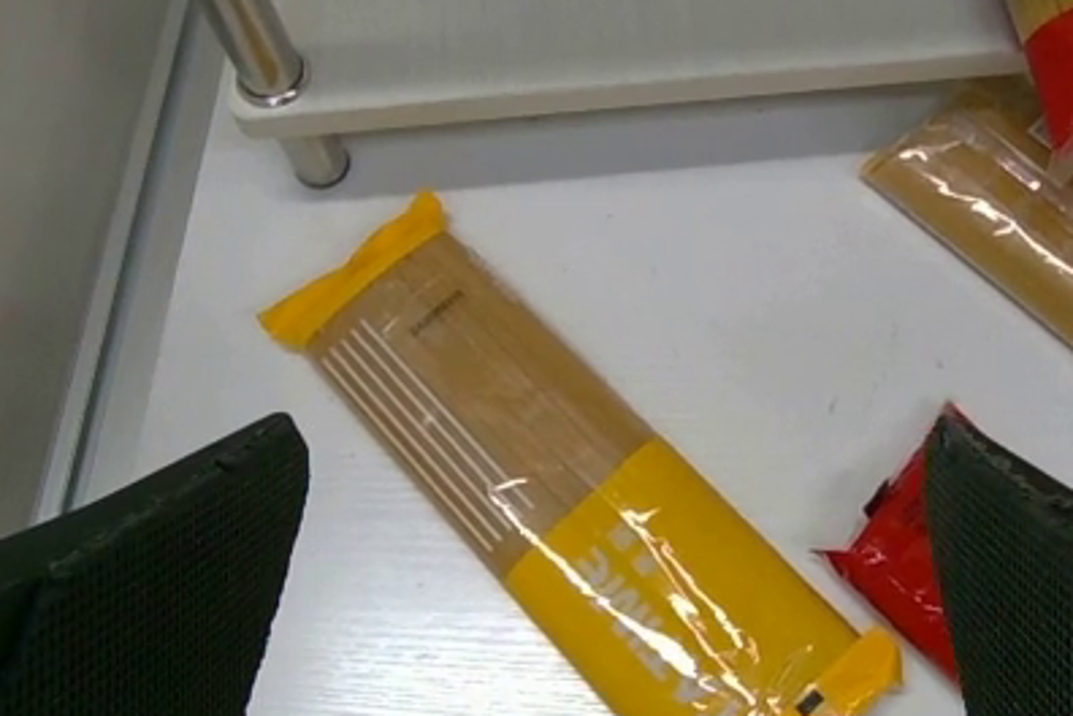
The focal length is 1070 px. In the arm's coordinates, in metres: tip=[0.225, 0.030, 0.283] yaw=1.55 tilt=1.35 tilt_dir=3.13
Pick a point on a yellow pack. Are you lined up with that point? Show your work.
Yellow pack: pixel (713, 652)
Where the gripper would land if lowered straight down: (639, 681)
Error right in the image: about 0.026 m
Error up in the image: about 0.011 m
Image right, in the arm's axes = (cos(yaw), sin(yaw)) = (cos(1.55), sin(1.55)) = (0.021, 1.000)
Image up, in the arm's axes = (-sin(yaw), cos(yaw)) = (-1.000, 0.021)
Move = error right * image right + error up * image up = 0.026 * (0.021, 1.000) + 0.011 * (-1.000, 0.021) = (-0.010, 0.026) m
Target = tip + move = (0.225, 0.030) + (-0.010, 0.026) = (0.215, 0.056) m
Length of the move = sqrt((-0.010)^2 + 0.026^2) = 0.028 m
Lined up (within 0.02 m)? 0.028 >= 0.02, so no
